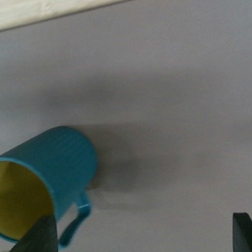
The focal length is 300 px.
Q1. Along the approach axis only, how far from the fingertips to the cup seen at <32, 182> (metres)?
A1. roughly 0.150 metres

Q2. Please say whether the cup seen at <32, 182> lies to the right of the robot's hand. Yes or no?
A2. no

